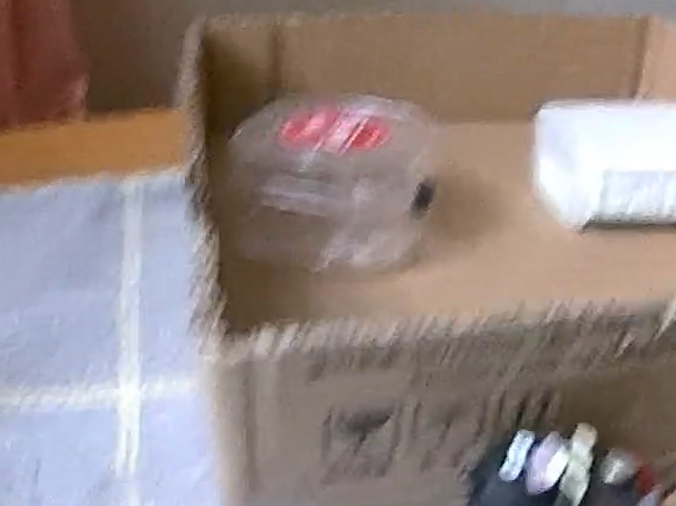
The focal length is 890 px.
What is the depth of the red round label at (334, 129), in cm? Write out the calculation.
True size ~ 4.3 cm
Edge pixels: (279, 129), (390, 129)
Size in pixels = 390 - 279 = 111 px
Distance = focal length * true size / size in pixels = 890 * 4.3 / 111 = 34.5 cm
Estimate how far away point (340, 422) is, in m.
0.229
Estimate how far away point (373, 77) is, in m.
0.428
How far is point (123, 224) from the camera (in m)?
0.387
